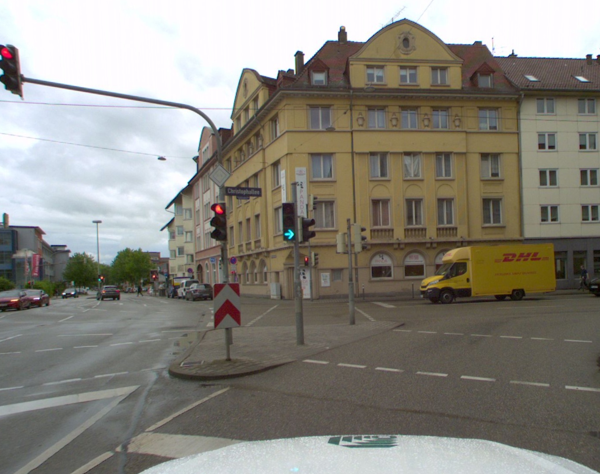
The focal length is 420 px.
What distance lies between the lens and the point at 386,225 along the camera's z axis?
93.1 feet

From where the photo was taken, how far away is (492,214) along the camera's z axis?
1137 inches

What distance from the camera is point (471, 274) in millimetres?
19961

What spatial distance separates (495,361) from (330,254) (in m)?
21.7

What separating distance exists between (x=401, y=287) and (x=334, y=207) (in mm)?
7070

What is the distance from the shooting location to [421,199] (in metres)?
28.4

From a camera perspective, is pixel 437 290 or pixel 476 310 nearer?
pixel 476 310

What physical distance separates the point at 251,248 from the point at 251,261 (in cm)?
149

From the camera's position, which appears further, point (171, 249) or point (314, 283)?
point (171, 249)

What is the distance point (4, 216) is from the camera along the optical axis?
28586 millimetres

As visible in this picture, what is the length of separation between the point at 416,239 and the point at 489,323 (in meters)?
16.6

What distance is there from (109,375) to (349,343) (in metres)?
4.65

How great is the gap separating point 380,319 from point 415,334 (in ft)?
12.3

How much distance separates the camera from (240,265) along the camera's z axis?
39.0 metres

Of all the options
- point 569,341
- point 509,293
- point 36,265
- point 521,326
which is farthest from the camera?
point 36,265

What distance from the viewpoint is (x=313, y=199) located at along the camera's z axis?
23.2 meters

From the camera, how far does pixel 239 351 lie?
8.46 m

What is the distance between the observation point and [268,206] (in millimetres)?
32359

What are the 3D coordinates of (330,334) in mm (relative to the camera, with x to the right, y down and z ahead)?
(813, 2415, 10348)

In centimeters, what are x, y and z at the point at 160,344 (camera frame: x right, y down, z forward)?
(-326, 256, 1044)

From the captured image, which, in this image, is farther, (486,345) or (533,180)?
(533,180)

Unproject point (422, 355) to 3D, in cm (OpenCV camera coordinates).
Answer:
(234, 220, 751)

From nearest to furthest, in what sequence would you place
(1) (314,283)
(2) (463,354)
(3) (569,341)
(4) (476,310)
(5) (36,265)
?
(2) (463,354), (3) (569,341), (4) (476,310), (1) (314,283), (5) (36,265)
